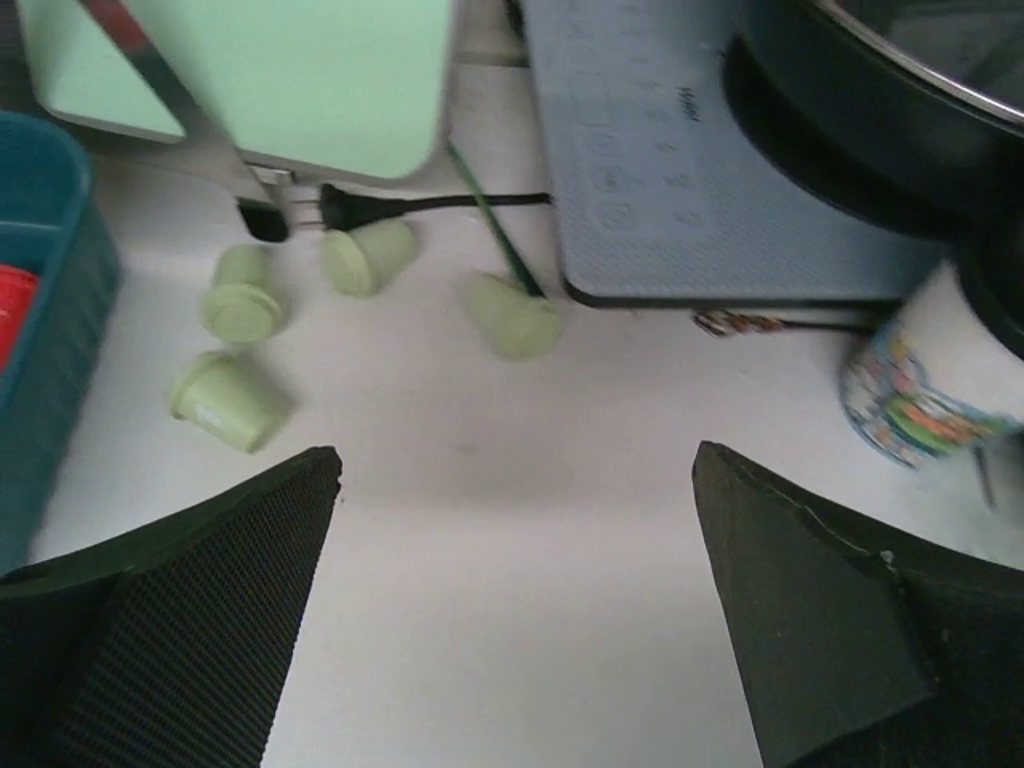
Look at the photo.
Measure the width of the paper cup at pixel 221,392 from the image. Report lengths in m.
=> 0.045 meters
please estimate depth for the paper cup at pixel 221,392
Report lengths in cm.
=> 26.4 centimeters
